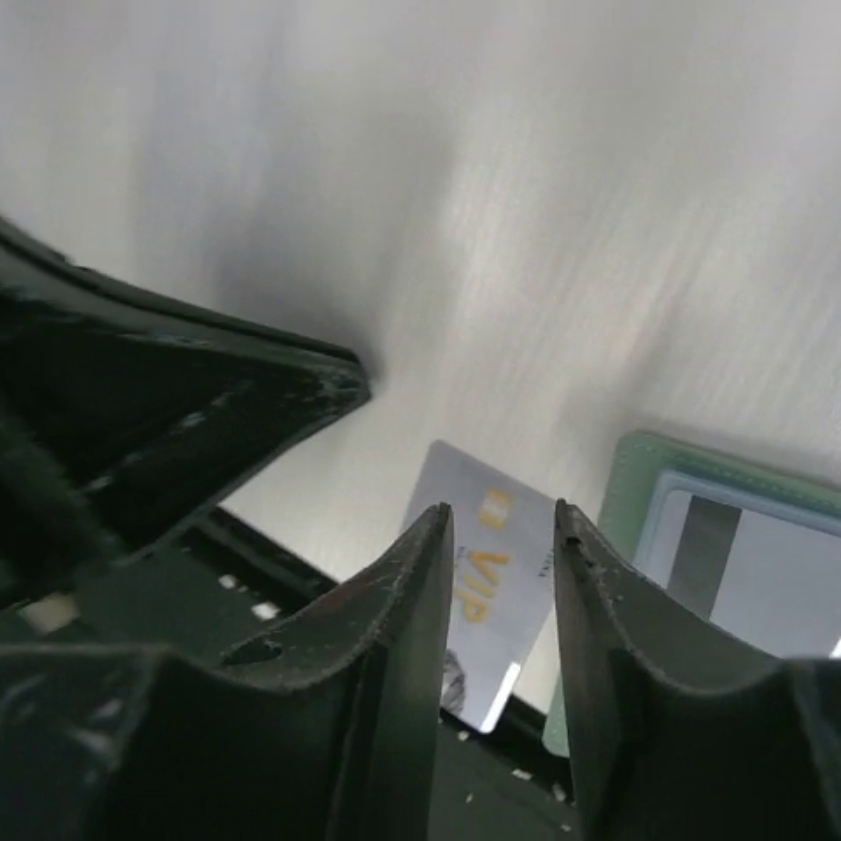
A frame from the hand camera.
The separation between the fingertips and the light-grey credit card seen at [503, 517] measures 58 mm.
